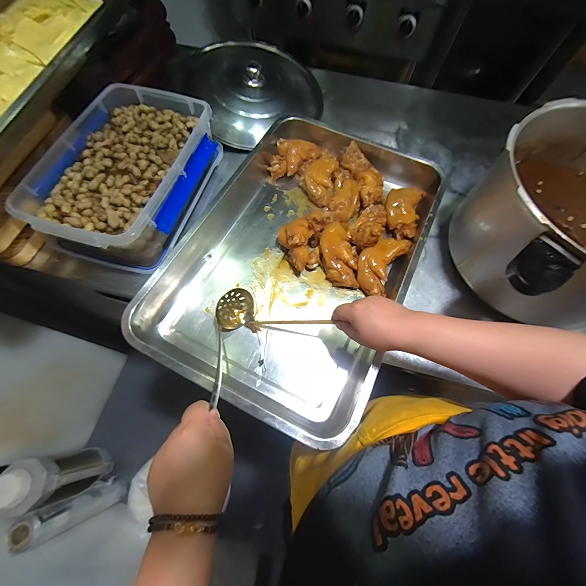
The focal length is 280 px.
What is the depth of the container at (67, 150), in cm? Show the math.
Opposite edges: (171, 92), (71, 251)
Physical size ≈ 37.7 cm
Size in the image = sqrt((171 - 71)^2 + (251 - 92)^2) = 188 px
Distance from the camera = focal length * physical size / size in the image = 280 * 37.7 / 188 = 56.1 cm
